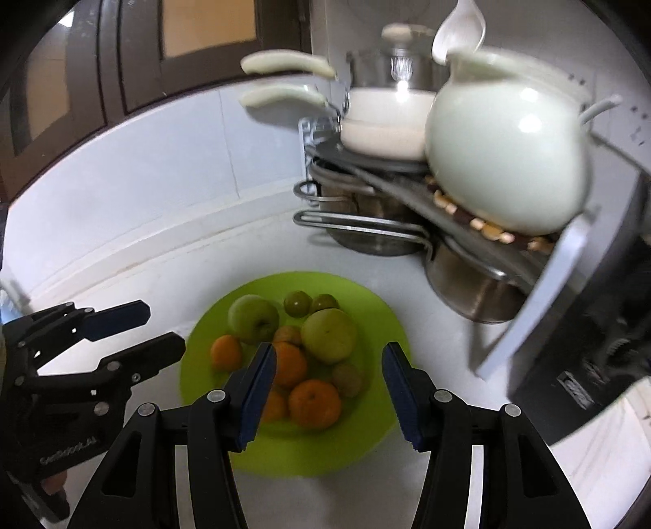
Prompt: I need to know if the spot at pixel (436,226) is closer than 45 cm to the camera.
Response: Yes.

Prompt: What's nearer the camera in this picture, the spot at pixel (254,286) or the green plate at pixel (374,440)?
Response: The green plate at pixel (374,440).

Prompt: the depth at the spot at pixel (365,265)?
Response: 33.6 cm.

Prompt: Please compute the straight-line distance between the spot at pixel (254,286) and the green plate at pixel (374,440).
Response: 20.9 cm.

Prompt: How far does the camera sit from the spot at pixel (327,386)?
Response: 17.8 cm.

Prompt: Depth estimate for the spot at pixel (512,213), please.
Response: 13.5 cm.

